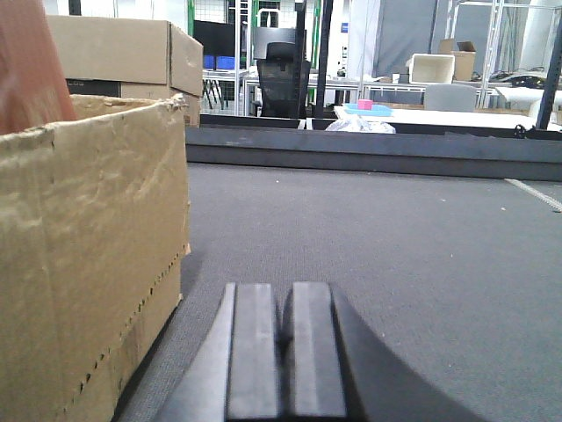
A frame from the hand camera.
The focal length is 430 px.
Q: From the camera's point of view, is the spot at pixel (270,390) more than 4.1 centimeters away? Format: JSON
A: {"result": true}
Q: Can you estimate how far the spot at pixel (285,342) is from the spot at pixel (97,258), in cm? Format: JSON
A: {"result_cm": 17.4}
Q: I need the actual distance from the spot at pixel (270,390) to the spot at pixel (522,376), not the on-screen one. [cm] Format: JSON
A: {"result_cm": 35.5}
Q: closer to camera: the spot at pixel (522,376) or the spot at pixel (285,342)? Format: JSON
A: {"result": "spot at pixel (285,342)"}
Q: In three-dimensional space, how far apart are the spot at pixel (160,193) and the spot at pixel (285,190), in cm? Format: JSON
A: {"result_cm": 50.0}
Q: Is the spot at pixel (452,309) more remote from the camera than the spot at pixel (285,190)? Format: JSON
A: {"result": false}
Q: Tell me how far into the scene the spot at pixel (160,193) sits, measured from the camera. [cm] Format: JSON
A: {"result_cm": 33.5}
